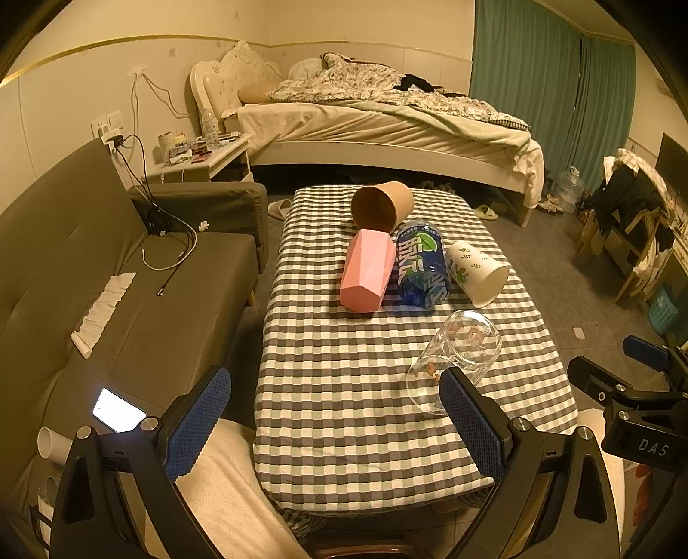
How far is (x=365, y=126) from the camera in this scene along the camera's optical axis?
1191 mm

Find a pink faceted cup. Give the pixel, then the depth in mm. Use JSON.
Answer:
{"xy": [368, 270], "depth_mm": 302}

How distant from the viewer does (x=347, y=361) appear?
0.919ft

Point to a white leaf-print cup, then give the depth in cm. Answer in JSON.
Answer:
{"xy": [475, 270], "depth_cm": 30.4}

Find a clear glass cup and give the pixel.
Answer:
(455, 357)

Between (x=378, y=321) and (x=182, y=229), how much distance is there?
2.644 ft

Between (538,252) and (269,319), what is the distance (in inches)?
66.39

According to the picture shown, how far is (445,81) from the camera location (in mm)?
1881

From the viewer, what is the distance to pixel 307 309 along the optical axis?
327 millimetres

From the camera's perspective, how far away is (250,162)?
53.24 inches

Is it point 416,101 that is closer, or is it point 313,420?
point 313,420

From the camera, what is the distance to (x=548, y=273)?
3.788ft

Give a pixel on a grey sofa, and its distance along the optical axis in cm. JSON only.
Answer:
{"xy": [107, 280], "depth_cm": 63.0}

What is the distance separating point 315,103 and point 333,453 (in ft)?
5.01

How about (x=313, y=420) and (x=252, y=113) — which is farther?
(x=252, y=113)

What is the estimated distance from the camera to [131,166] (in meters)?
0.80

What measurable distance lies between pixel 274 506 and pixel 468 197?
1904mm

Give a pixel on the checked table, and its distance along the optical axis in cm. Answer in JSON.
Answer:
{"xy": [344, 387], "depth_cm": 25.9}

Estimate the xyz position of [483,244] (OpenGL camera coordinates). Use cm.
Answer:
(27.9, 9.4, -43.3)

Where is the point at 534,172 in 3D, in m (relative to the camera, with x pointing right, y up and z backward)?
(1.212, 0.739, -1.128)

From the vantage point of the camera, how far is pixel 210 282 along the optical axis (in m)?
0.65

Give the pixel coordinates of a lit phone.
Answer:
[118, 410]

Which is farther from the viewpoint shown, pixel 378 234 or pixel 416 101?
pixel 416 101
